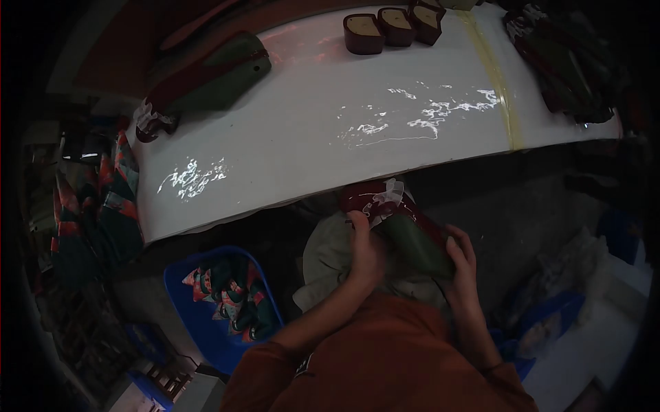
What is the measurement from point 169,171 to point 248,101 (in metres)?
0.194

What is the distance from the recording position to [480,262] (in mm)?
1009

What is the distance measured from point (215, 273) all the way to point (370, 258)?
2.104 ft

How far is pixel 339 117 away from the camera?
25.0 cm

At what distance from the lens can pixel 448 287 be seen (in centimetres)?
31.5

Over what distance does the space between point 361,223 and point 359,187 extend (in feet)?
0.160

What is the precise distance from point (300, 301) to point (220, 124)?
379 millimetres

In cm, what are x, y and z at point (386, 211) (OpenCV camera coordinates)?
(6.6, -0.4, 28.5)

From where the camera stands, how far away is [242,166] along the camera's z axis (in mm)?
272

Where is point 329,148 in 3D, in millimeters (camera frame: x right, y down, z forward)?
(-10, -82, 260)

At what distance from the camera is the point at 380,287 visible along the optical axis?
427 mm

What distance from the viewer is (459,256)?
0.295 m

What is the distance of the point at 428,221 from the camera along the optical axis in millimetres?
334

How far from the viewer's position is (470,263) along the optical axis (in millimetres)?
298

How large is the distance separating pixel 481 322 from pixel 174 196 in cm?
58.3

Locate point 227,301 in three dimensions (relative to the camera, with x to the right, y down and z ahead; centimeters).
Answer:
(-41.0, 32.6, 65.8)

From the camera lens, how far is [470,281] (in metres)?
0.287
